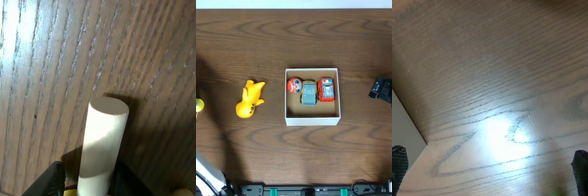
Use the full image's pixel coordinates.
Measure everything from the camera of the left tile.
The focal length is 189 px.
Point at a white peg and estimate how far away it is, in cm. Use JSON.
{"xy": [101, 139], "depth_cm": 7.1}
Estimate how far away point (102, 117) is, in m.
0.066
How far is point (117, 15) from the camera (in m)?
0.068
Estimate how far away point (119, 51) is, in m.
0.073
